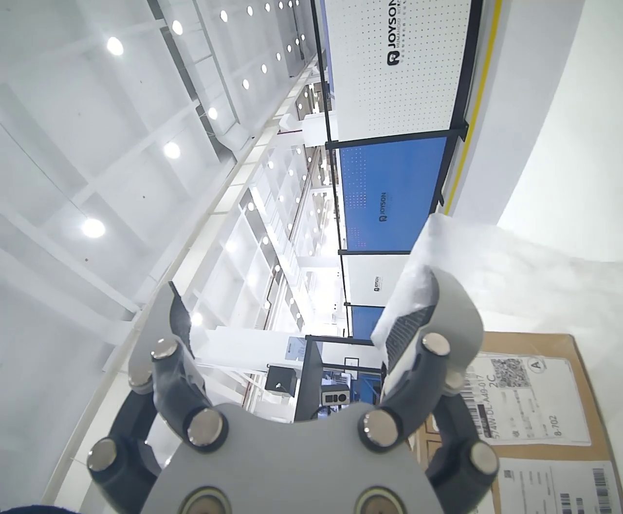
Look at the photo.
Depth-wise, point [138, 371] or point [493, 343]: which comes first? Point [138, 371].
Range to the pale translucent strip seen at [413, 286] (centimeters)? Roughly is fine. 9 centimeters.
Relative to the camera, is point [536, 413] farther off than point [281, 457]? Yes.
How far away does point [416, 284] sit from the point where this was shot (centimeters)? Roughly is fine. 9 centimeters.
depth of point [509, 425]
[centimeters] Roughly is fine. 18 centimeters.
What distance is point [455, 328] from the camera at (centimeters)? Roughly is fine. 8 centimeters.
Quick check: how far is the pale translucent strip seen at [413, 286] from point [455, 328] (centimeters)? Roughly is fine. 2 centimeters.
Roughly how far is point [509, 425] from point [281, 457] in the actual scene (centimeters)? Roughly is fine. 23 centimeters.
